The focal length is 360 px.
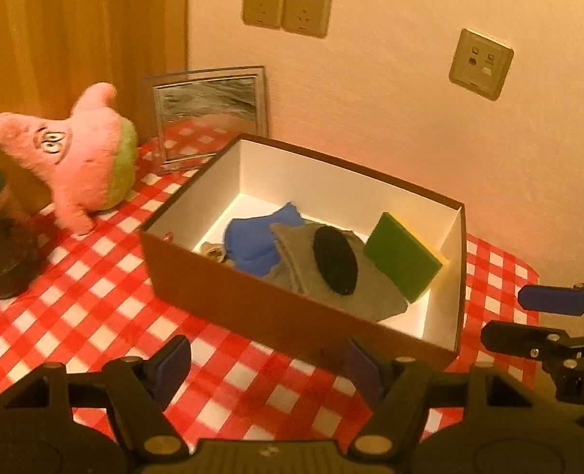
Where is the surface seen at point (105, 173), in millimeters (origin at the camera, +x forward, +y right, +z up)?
(462, -265, 95)

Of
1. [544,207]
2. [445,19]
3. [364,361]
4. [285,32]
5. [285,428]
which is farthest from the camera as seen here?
[285,32]

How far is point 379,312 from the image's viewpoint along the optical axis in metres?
0.43

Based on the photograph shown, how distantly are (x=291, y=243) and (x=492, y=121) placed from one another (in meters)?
0.38

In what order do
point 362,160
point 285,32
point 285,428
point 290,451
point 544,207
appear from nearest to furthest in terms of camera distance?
point 290,451 < point 285,428 < point 544,207 < point 285,32 < point 362,160

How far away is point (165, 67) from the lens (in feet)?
2.11

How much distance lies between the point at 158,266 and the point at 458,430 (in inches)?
14.23

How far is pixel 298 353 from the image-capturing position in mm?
381

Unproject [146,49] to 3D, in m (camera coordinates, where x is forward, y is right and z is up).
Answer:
(0.574, -0.266, 0.359)

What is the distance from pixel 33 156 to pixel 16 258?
5.74 inches

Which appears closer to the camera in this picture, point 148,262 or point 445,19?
point 148,262

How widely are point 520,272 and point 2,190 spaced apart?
79.1 centimetres

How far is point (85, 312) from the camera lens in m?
0.39

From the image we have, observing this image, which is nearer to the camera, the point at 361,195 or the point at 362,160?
the point at 361,195

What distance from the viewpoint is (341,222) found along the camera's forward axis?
553 millimetres

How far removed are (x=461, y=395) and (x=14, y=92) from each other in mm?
587

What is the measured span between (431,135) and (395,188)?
14.9cm

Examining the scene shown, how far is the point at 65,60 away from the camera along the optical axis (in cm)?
43.0

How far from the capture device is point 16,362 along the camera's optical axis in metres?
0.32

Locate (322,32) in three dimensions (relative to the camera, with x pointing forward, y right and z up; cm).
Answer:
(53.1, 5.5, 34.3)

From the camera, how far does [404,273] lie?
18.27 inches

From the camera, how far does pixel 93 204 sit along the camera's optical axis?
0.48m
